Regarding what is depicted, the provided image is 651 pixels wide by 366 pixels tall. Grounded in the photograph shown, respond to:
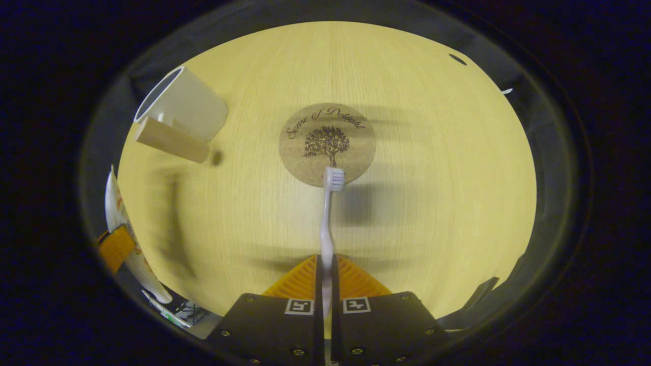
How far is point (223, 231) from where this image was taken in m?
0.156

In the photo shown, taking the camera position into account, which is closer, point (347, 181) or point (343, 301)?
point (343, 301)

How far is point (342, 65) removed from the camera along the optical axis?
0.169 meters

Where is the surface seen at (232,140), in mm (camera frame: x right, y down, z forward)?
(-113, -64, 166)

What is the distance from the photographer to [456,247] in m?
0.136

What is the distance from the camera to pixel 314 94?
165mm

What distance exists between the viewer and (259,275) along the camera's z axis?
0.148 metres

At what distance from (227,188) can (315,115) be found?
5.31 inches

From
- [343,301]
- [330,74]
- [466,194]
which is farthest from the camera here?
[330,74]

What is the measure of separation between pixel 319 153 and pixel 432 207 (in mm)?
132

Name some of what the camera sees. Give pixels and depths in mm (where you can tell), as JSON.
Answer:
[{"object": "toothpaste", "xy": [119, 218]}, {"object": "cup", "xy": [183, 109]}, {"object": "toothbrush", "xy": [327, 223], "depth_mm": 148}, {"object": "cork coaster", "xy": [327, 143], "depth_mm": 158}]

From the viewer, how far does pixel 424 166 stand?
149 mm

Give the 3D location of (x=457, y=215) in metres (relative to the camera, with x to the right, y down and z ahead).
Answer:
(0.150, 0.037, 0.140)

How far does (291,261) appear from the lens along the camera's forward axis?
148mm

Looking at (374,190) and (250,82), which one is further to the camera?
(250,82)

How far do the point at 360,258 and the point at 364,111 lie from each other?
17.5 centimetres

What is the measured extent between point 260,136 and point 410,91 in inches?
7.88

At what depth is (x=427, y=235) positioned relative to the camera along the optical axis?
0.464 feet
